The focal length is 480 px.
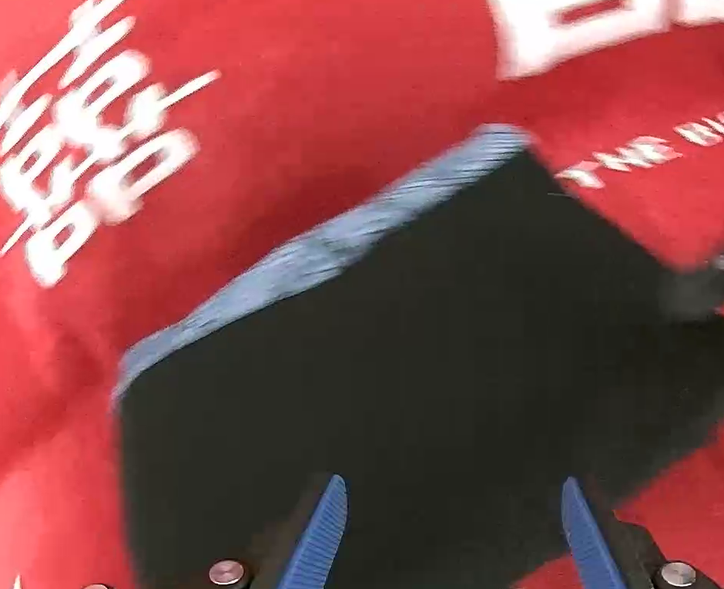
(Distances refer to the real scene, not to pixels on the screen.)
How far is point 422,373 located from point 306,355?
55 millimetres

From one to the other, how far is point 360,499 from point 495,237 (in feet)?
0.396

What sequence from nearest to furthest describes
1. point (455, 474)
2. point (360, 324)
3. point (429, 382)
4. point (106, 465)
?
point (455, 474)
point (429, 382)
point (360, 324)
point (106, 465)

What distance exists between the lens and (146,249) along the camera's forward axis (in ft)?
0.961

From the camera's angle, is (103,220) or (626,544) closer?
(626,544)

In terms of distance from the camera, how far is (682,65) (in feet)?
1.020

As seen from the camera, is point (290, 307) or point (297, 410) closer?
point (297, 410)

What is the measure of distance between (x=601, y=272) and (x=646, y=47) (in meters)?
0.269

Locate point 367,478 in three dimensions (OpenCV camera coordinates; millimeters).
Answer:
(0, 65, 162)

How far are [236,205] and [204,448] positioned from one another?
15.8 centimetres

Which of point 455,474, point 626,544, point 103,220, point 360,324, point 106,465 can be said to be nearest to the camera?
point 626,544

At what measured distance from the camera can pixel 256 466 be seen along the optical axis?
183mm

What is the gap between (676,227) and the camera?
249 millimetres

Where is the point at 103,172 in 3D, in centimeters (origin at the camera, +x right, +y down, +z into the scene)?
(-16.0, -7.8, 25.4)

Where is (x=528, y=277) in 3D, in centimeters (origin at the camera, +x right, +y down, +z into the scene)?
(6.6, -0.8, 18.1)

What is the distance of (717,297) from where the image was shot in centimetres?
12.3

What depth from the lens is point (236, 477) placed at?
184 mm

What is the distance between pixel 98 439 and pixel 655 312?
1.332 feet

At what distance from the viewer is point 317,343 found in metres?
0.208

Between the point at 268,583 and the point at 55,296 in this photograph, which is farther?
the point at 55,296

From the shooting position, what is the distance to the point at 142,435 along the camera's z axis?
215 mm

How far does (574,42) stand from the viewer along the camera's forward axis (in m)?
0.286

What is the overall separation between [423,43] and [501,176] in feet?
0.378
